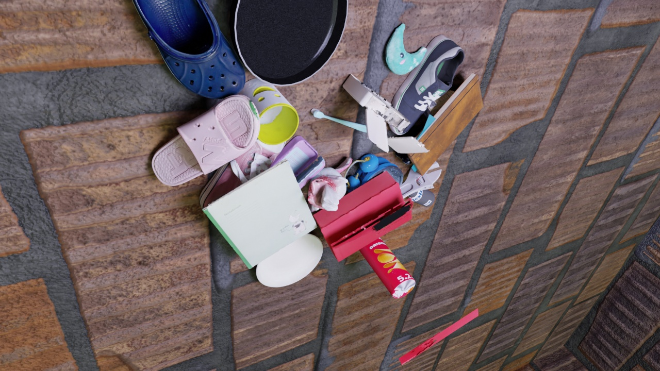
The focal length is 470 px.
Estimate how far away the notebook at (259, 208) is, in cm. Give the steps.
Edge pixels: (221, 234), (303, 194)
True span across the line of sight: about 18.6 cm
Span in pixels = sqrt((303 - 221)^2 + (234 - 194)^2) = 91 px
Distance from the camera = focal length * true span / span in pixels = 470 * 18.6 / 91 = 96.1 cm
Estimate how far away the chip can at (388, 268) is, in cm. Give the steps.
Edge pixels: (370, 243), (407, 294)
True span across the line of sight: about 16.2 cm
Span in pixels = sqrt((407 - 370)^2 + (294 - 243)^2) = 63 px
Distance from the camera = focal length * true span / span in pixels = 470 * 16.2 / 63 = 120.9 cm
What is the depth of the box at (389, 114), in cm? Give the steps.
Edge pixels: (347, 76), (427, 152)
True span across the line of sight: about 21.9 cm
Span in pixels = sqrt((427 - 347)^2 + (152 - 76)^2) = 110 px
Distance from the camera = focal length * true span / span in pixels = 470 * 21.9 / 110 = 93.6 cm
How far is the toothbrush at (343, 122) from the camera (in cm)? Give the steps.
Edge pixels: (310, 111), (366, 130)
True span across the line of sight: about 12.8 cm
Span in pixels = sqrt((366 - 310)^2 + (130 - 111)^2) = 59 px
Distance from the camera = focal length * true span / span in pixels = 470 * 12.8 / 59 = 102.0 cm
